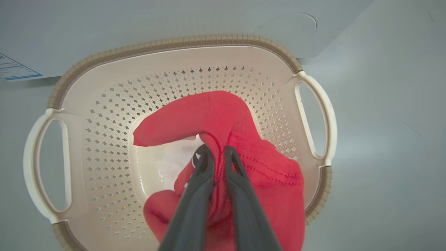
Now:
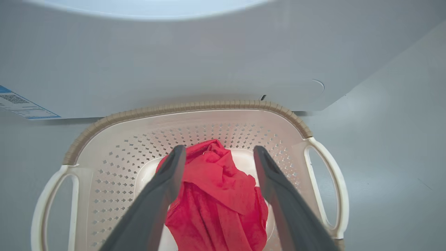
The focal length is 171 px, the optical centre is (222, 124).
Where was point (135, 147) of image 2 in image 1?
[122, 98]
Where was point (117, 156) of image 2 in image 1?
[104, 107]
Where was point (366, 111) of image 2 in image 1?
[358, 60]
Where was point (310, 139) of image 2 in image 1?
[300, 73]
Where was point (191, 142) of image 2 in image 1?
[180, 93]
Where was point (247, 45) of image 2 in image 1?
out of view
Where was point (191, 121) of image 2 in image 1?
[178, 64]
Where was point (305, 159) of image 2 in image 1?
[296, 96]
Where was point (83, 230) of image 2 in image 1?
[77, 174]
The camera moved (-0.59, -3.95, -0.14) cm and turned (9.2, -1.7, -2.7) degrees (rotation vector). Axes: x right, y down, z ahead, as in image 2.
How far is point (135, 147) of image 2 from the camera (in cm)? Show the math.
In image 1: (122, 98)
Lens distortion: small
Corrected for the turn = (122, 98) rotated by (-9.2, 1.7, 2.7) degrees = (131, 121)
Parallax in y = 121 - 147 = -26 px
Pixels from centre = 121 - 124 = -3 px
Depth = (focal length * move down - pixels from centre * move ahead) / parallax = (171 * (-3.95) - (-3) * (-0.14)) / (-26) = (-675.45 - 0.42) / (-26) = -675.87 / (-26) = 26.0 cm
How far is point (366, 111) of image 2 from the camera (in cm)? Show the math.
In image 1: (358, 60)
Lens distortion: too large to triangulate
Depth by eye: about 39.2 cm
